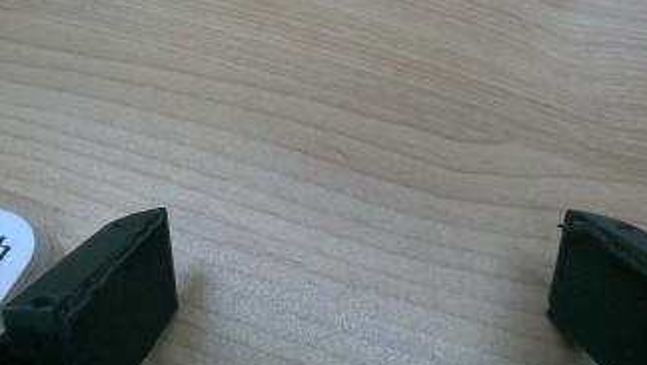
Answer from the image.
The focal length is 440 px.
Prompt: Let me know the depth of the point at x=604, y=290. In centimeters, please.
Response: 7.1 centimeters.

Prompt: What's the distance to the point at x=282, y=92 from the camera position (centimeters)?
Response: 12.8 centimeters.

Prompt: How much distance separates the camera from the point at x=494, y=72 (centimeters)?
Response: 13.1 centimeters.

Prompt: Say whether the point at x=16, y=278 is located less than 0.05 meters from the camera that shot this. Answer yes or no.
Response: No.

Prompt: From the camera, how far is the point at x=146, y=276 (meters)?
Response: 0.074 meters.

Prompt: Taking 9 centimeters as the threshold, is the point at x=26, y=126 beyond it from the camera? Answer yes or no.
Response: Yes.

